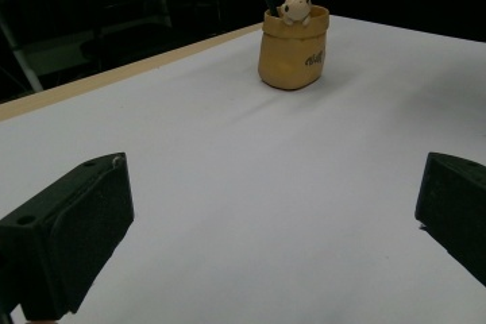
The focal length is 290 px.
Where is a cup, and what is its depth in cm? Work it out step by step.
Location: (293, 47)
Endpoints: (260, 43), (325, 50)
Size in pixels = sqrt((325 - 260)^2 + (50 - 43)^2) = 65 px
Real size ≈ 7.6 cm
Depth = focal length * real size / size in pixels = 290 * 7.6 / 65 = 33.9 cm
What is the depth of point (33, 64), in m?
1.327
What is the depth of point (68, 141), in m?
0.281
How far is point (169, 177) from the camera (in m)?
0.239
